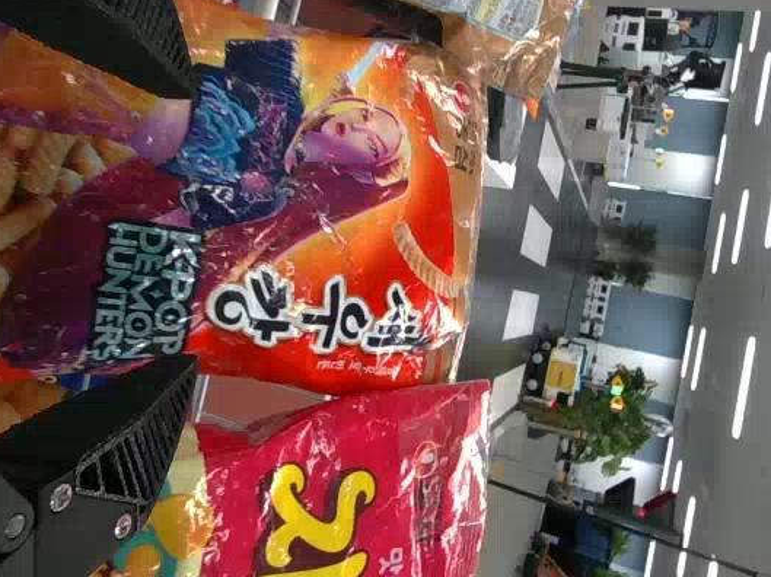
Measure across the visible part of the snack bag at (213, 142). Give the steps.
Real span: about 13.9 cm
Edge pixels: (210, 370), (216, 1)
Apparent span = sqrt((216 - 210)^2 + (370 - 1)^2) = 369 px
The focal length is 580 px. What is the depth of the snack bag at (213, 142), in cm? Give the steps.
Depth = focal length * real span / apparent span = 580 * 13.9 / 369 = 21.8 cm
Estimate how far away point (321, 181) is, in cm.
22.3
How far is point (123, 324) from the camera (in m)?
0.20
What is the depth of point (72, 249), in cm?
19.2
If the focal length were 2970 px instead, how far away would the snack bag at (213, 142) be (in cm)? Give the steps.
Depth = focal length * real span / apparent span = 2970 * 13.9 / 369 = 111.9 cm
